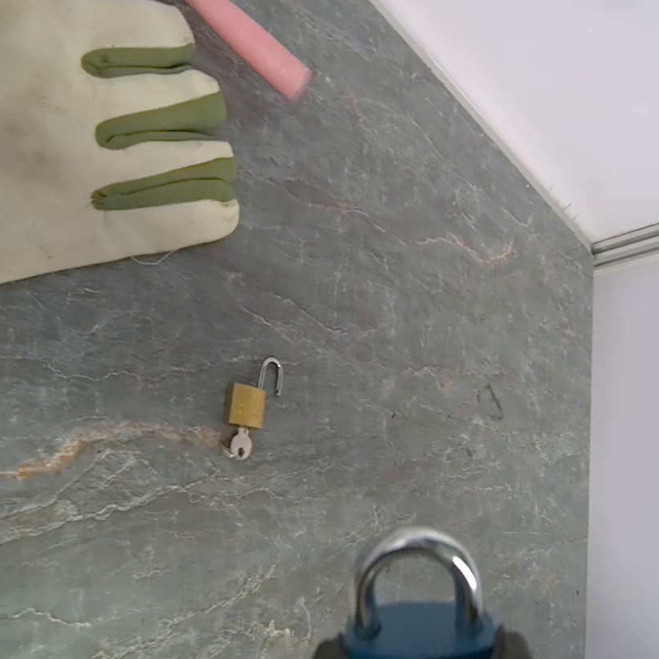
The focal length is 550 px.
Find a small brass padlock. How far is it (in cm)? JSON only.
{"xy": [249, 397], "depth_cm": 35.3}
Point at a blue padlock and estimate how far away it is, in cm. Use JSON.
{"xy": [423, 647], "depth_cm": 8.6}
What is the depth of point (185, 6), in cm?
36.5
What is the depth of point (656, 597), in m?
0.649
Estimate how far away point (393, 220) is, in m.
0.496
